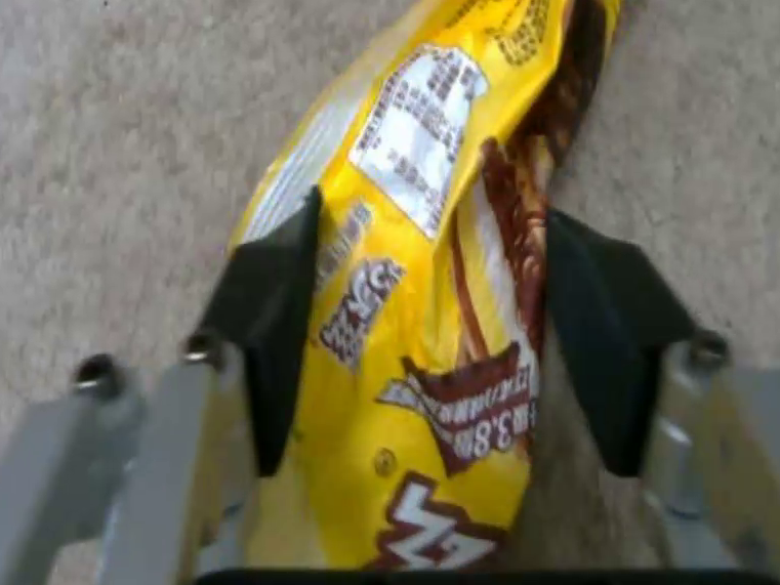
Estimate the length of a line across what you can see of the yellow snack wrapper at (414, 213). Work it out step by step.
Physical size ~ 6.9 cm
Opposite edges: (264, 177), (543, 245)
Size in pixels = sqrt((543 - 264)**2 + (245 - 177)**2) = 287 px
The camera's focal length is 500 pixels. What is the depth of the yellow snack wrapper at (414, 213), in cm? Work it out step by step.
Depth = focal length * physical size / size in pixels = 500 * 6.9 / 287 = 12.0 cm
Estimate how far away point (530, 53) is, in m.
0.115
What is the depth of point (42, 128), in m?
0.160
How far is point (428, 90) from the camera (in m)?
0.115
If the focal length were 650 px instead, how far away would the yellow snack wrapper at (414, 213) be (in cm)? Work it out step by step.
Depth = focal length * physical size / size in pixels = 650 * 6.9 / 287 = 15.6 cm
